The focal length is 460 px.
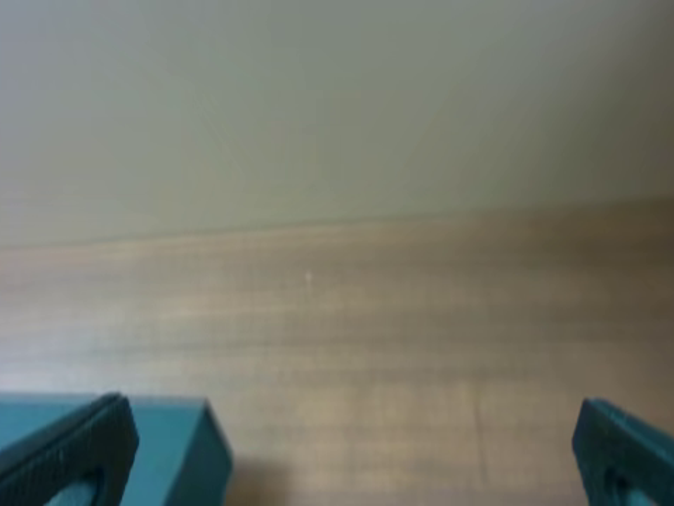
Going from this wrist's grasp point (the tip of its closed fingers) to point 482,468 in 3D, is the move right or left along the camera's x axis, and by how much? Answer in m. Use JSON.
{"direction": "right", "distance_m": 0.110}

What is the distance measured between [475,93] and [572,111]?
12.6 cm

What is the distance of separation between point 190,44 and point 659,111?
574 mm

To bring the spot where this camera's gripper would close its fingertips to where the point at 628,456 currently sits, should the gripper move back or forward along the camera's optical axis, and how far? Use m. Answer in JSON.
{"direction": "back", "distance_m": 0.020}

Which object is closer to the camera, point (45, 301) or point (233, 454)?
point (233, 454)

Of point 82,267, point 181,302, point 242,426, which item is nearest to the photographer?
point 242,426

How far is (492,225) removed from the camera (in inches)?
24.12

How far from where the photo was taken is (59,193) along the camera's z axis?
2.173ft

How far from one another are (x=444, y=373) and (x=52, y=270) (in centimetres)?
56.7

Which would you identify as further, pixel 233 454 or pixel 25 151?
pixel 25 151

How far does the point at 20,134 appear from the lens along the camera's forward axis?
0.61m

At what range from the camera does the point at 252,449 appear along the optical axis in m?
0.39

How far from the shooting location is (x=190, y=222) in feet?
2.24

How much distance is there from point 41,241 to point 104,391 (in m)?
0.37

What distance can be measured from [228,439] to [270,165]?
0.35 meters

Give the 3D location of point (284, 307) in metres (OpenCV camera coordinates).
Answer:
(-0.060, 0.063, 0.536)

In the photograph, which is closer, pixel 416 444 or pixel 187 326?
pixel 416 444

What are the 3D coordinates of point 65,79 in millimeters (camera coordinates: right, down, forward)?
(-330, -211, 564)

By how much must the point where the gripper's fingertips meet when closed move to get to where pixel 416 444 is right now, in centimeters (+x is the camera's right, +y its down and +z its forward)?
(6.2, 12.5, 28.0)

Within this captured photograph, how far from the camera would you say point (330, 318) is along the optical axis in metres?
0.51

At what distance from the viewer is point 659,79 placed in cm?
52.2

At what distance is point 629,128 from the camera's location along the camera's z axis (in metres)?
0.56

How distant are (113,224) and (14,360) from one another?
236 mm

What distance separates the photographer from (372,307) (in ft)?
1.69

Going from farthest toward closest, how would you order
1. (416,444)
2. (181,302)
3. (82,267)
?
1. (82,267)
2. (181,302)
3. (416,444)

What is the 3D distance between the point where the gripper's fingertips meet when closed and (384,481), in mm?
299

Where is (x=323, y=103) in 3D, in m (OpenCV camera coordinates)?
(-0.016, -0.185, 0.563)
